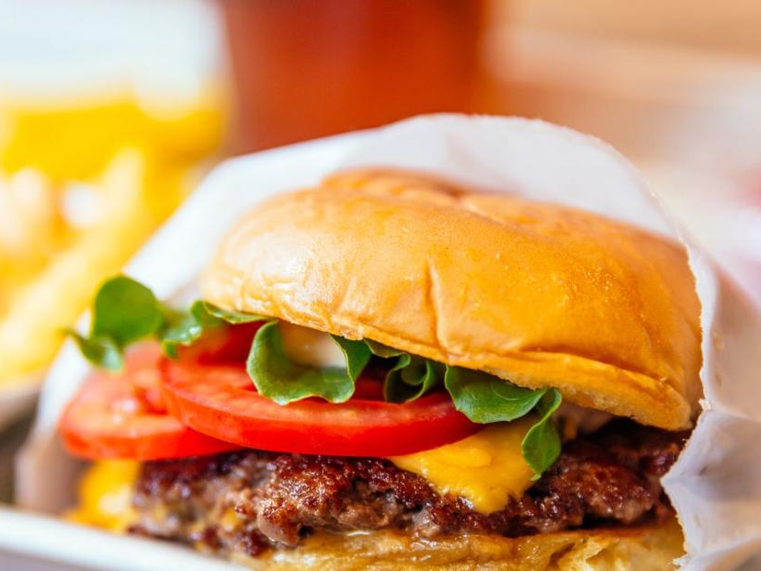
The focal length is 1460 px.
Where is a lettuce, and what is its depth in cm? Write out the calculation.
Pixel: (304, 382)
Endpoints: (96, 313), (550, 423)
Apparent size = sqrt((550 - 96)^2 + (423 - 313)^2) = 467 px
Physical size ≈ 9.1 cm
Depth = focal length * physical size / apparent size = 1460 * 9.1 / 467 = 28.4 cm
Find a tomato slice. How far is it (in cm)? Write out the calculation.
Pixel: (309, 416)
Endpoints: (164, 396), (473, 433)
Apparent size = sqrt((473 - 164)^2 + (433 - 396)^2) = 311 px
Physical size ≈ 5.9 cm
Depth = focal length * physical size / apparent size = 1460 * 5.9 / 311 = 27.7 cm
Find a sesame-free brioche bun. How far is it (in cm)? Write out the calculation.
Pixel: (475, 287)
Endpoints: (229, 232), (698, 338)
Apparent size = sqrt((698 - 229)^2 + (338 - 232)^2) = 481 px
Physical size ≈ 8.9 cm
Depth = focal length * physical size / apparent size = 1460 * 8.9 / 481 = 27.0 cm
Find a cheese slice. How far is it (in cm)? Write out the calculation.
Pixel: (478, 466)
Endpoints: (395, 465), (525, 461)
Apparent size = sqrt((525 - 395)^2 + (465 - 461)^2) = 130 px
Physical size ≈ 2.4 cm
Depth = focal length * physical size / apparent size = 1460 * 2.4 / 130 = 27.0 cm
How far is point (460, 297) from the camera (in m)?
0.264
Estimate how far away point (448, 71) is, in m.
0.478
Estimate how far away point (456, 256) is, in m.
0.269
